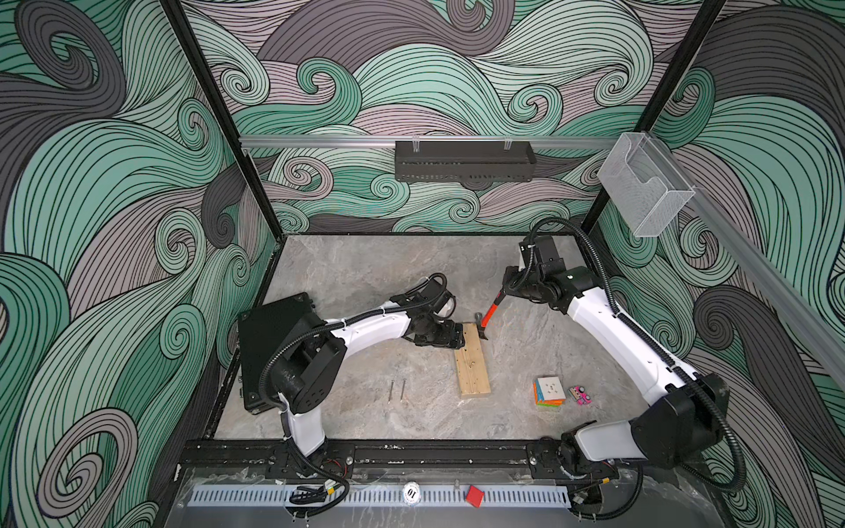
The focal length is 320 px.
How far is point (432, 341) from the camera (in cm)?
78.8
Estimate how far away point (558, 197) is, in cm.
116.2
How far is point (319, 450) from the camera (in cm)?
64.8
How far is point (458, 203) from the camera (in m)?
1.18
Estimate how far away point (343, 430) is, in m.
0.80
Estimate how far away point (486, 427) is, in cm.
80.1
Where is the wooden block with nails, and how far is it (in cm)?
(474, 378), 84.2 cm
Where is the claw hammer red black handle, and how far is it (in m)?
(482, 322), 0.941 m
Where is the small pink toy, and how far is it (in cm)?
(578, 392), 82.9 cm
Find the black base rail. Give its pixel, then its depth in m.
(346, 458), 0.748 m
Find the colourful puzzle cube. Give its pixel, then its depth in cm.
(547, 392), 80.3 cm
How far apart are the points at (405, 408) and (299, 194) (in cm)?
80.1
